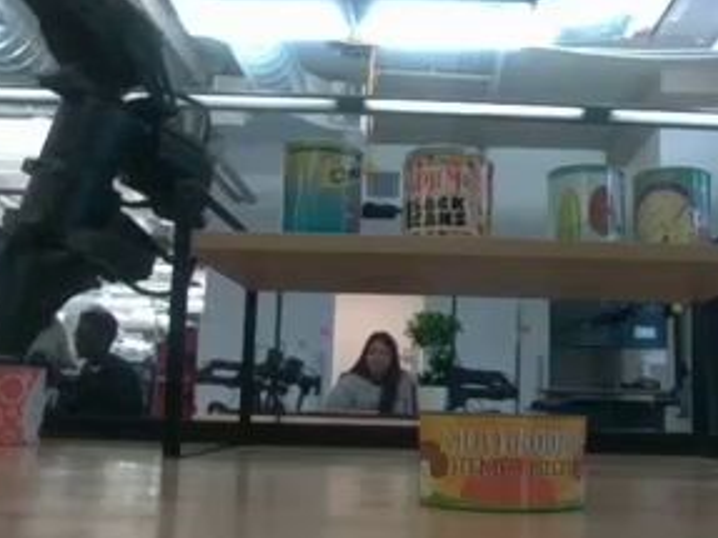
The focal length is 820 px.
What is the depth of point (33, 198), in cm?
60.2
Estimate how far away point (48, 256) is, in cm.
59.2
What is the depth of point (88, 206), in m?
0.615
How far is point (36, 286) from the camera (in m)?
0.589
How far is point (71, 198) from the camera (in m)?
0.606
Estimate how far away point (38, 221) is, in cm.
58.9
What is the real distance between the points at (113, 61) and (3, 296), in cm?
19.6
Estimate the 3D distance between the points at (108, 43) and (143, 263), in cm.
17.9
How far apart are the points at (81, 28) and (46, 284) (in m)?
0.194
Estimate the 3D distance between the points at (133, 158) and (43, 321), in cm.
15.3
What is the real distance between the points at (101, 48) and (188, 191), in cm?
12.8
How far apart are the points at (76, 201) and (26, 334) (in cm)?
10.4
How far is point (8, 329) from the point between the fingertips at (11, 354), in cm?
1.9
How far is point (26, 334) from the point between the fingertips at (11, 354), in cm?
2.1
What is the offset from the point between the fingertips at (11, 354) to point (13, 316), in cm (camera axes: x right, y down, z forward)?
0.8, -2.8, -1.2
